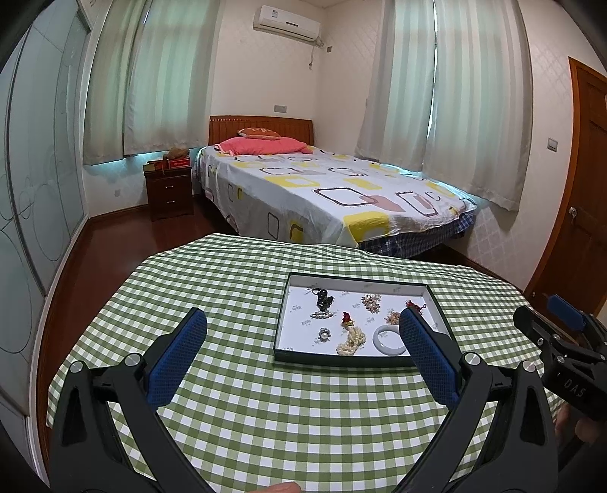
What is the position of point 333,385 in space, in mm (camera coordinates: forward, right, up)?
(307, 45, -213)

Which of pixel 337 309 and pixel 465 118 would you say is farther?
pixel 465 118

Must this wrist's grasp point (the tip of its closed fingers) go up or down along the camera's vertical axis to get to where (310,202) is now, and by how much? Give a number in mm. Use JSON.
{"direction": "up", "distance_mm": 184}

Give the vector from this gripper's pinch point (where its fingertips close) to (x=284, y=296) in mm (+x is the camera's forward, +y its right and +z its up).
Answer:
(306, -37, -64)

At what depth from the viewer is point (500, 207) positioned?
1285mm

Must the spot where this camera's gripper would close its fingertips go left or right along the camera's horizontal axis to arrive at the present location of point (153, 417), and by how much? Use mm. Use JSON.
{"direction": "left", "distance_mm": 42}

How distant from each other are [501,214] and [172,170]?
2757mm

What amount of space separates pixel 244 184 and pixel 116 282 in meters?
1.037

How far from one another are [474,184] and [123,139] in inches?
119.48

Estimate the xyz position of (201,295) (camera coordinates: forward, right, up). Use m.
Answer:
(0.453, -0.216, -0.108)

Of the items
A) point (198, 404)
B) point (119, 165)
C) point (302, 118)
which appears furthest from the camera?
point (302, 118)

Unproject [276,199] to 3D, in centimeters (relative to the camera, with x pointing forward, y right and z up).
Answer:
(98.9, -11.8, 19.5)

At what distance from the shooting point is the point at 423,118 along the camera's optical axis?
1.571 m

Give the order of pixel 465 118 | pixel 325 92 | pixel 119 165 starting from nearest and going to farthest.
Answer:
pixel 465 118 < pixel 119 165 < pixel 325 92

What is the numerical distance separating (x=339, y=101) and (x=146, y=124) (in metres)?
2.130

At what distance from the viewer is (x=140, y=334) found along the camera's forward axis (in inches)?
12.98

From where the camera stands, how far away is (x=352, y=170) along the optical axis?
1618 mm

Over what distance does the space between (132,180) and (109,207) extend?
391 mm

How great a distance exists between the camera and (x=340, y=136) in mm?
2509

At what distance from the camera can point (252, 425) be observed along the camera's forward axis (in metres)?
0.237

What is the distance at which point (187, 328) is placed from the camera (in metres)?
0.090

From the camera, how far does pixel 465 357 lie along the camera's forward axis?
6.3 cm

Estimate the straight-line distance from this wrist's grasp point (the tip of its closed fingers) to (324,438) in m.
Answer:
0.241

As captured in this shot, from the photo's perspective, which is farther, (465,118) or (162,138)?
(162,138)

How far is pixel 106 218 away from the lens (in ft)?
5.887

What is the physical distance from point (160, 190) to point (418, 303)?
84.12 inches

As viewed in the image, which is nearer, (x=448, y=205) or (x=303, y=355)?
(x=303, y=355)
